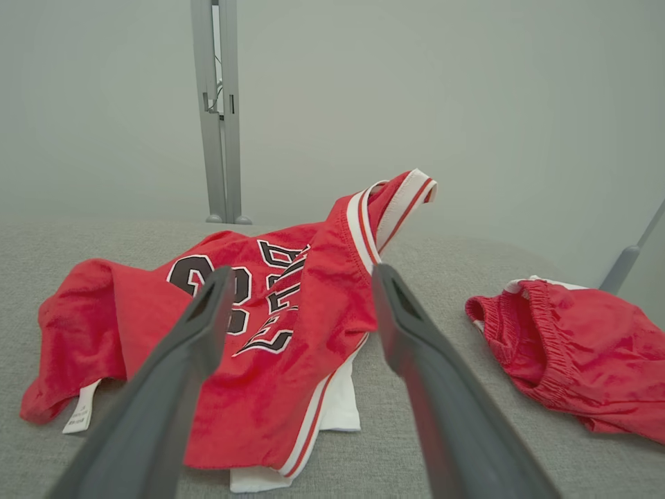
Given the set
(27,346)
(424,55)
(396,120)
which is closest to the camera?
(27,346)

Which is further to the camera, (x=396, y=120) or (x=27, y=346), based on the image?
(x=396, y=120)

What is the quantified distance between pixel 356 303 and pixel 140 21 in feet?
2.159

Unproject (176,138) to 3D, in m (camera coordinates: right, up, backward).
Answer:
(-0.323, 0.232, -0.678)

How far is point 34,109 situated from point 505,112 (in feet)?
3.141

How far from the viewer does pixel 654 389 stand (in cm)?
27.4

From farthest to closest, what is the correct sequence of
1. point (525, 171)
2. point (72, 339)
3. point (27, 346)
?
point (525, 171)
point (27, 346)
point (72, 339)

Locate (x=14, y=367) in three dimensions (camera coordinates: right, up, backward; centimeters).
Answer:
(-24.2, -9.1, -22.8)

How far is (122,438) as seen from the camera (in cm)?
5.4

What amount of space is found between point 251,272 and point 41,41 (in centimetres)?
67.5

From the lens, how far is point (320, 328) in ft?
0.775

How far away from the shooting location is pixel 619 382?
0.924 feet

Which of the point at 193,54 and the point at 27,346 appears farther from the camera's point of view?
the point at 193,54

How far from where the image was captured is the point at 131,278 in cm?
22.5

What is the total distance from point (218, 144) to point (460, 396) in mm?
722

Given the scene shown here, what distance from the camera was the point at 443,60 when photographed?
0.655 meters

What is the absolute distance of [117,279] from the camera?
8.65 inches

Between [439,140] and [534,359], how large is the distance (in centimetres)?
53.5

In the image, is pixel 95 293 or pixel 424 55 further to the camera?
pixel 424 55

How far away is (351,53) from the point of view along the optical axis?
0.634m

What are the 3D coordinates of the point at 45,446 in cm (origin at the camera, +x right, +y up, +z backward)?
(-18.2, -12.6, -19.2)

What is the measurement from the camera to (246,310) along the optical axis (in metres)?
0.306
